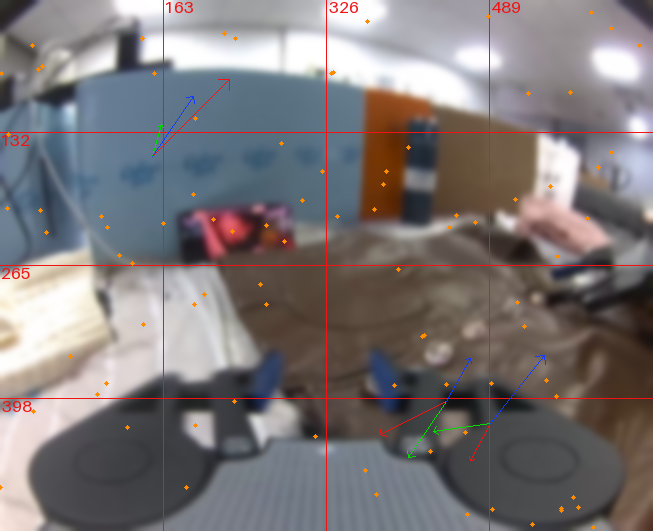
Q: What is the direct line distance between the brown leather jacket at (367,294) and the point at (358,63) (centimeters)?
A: Around 458.3cm, point to point.
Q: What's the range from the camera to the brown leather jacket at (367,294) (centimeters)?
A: About 30.1cm from the camera.
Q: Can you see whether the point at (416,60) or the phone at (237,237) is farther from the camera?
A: It's the point at (416,60).
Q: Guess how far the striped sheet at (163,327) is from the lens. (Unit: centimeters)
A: Roughly 24.1cm.
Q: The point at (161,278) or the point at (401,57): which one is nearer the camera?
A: the point at (161,278)
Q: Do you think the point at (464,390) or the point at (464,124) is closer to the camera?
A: The closer one is the point at (464,390).
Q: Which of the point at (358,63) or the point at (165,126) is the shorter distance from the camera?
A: Should be the point at (165,126).
